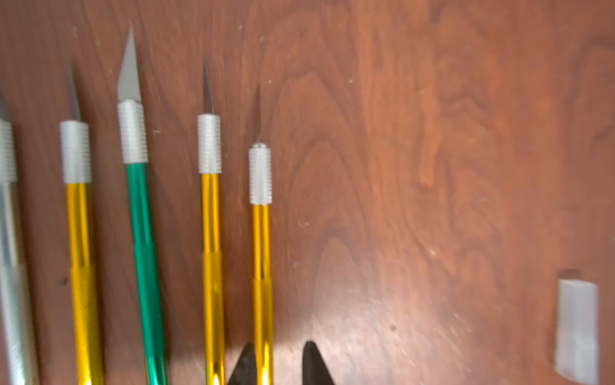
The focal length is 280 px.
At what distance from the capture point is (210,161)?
0.334 ft

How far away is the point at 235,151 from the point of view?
10.9 centimetres

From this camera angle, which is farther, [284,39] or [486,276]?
[486,276]

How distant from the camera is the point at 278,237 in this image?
0.376ft

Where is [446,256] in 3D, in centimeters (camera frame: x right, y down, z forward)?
(6.1, 2.7, 13.2)

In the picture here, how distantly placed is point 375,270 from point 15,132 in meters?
0.150

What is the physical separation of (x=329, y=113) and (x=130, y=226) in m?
0.090

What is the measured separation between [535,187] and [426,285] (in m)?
0.066

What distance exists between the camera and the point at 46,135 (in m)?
0.097

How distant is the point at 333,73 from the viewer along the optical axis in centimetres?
11.7

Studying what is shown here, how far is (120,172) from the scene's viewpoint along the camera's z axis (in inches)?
3.99

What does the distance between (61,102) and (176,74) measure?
44 mm

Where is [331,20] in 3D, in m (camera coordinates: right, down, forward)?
(0.009, -0.066, 0.116)

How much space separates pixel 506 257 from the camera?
0.452 feet

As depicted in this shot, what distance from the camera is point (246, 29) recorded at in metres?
0.108

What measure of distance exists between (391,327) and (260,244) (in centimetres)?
6.9

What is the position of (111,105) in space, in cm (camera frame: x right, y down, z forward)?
(-7.5, -3.1, 10.0)

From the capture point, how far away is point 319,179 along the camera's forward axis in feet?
0.385

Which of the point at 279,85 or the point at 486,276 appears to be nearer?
the point at 279,85

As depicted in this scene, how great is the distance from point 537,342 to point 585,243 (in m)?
0.049

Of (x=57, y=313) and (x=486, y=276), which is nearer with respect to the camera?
(x=57, y=313)
